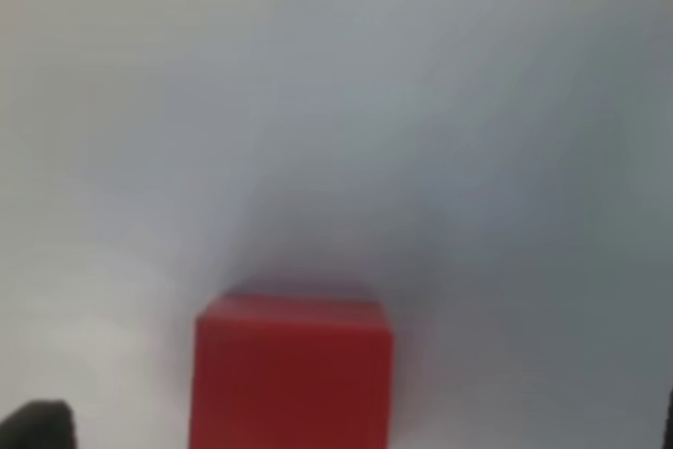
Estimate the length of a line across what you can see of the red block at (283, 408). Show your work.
Real size ≈ 3.8 cm
Endpoints: (192, 403), (389, 415)
Size in pixels = √((389 - 192)² + (415 - 403)²) = 197 px
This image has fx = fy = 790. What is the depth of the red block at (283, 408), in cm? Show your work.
Depth = focal length · real size / size in pixels = 790 · 3.8 / 197 = 15.2 cm
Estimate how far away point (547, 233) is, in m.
0.19
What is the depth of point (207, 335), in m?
0.15
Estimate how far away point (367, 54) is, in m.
0.19
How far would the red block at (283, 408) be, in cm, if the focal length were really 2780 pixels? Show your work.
Depth = focal length · real size / size in pixels = 2780 · 3.8 / 197 = 53.6 cm
